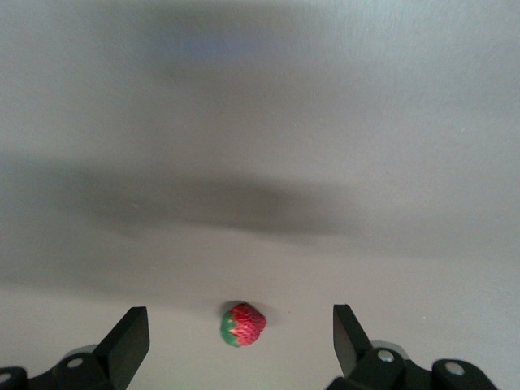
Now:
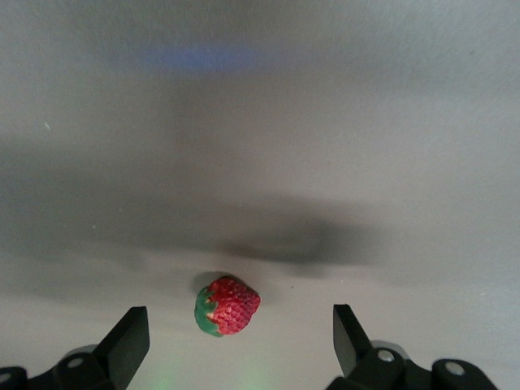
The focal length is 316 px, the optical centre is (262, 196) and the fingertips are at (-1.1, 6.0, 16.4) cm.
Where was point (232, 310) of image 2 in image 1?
[248, 327]
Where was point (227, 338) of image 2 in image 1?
[244, 348]
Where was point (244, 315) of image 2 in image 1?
[255, 331]
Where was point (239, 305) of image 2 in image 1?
[252, 323]
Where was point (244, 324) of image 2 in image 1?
[256, 338]
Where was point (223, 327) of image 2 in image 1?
[241, 340]
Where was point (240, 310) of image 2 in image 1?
[253, 327]
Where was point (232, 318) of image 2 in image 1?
[248, 332]
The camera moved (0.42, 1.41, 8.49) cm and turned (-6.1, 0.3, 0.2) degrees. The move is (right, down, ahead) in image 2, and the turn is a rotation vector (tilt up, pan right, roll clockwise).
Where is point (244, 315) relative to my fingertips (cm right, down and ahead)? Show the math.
Same point in image 1: (255, 331)
Lens distortion: small
With the camera's turn undone = (255, 331) rotated by (6.1, -0.3, -0.2) degrees = (254, 293)
Disparity in y = 293 - 315 = -22 px
Pixels from centre = 293 - 196 = 97 px
Depth = (focal length × move down - pixels from centre × move ahead) / disparity = (316 × 1.41 - 97 × 8.49) / (-22) = (445.56 - 823.53) / (-22) = -377.97 / (-22) = 17.2 cm
Right of the camera = (x - centre x) × depth / focal length = (244 - 262) × 17.2 / 316 = -1.0 cm
Down from the camera = (y - centre y) × depth / focal length = (315 - 196) × 17.2 / 316 = 6.5 cm
Offset = (right, down, depth) - fingertips = (-1.0, 6.5, 17.2) - (-1.1, 6.0, 16.4) = (0.1, 0.5, 0.8) cm
Between the fingers? maybe
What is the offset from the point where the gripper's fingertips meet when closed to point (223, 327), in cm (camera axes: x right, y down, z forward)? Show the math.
Same point in image 1: (241, 340)
Lens distortion: small
With the camera's turn undone = (241, 340) rotated by (6.1, -0.3, -0.2) degrees = (241, 301)
Disparity in y = 301 - 327 = -26 px
Pixels from centre = 301 - 196 = 105 px
Depth = (focal length × move down - pixels from centre × move ahead) / disparity = (316 × 1.41 - 105 × 8.49) / (-26) = (445.56 - 891.45) / (-26) = -445.89 / (-26) = 17.1 cm
Right of the camera = (x - centre x) × depth / focal length = (223 - 262) × 17.1 / 316 = -2.1 cm
Down from the camera = (y - centre y) × depth / focal length = (327 - 196) × 17.1 / 316 = 7.1 cm
Offset = (right, down, depth) - fingertips = (-2.1, 7.1, 17.1) - (-1.1, 6.0, 16.4) = (-1.0, 1.1, 0.7) cm
Between the fingers? maybe
